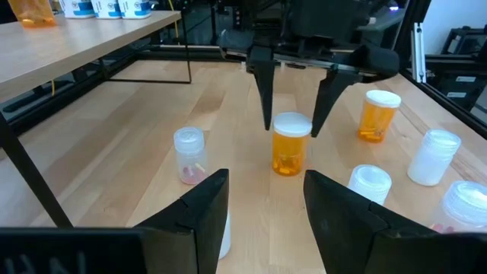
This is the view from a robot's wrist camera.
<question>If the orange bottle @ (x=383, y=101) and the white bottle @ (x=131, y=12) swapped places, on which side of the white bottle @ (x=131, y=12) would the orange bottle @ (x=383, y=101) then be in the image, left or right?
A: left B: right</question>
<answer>A: left</answer>
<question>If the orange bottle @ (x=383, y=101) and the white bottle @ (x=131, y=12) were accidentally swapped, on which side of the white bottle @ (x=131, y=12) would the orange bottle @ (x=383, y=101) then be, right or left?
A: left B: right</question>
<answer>A: left</answer>
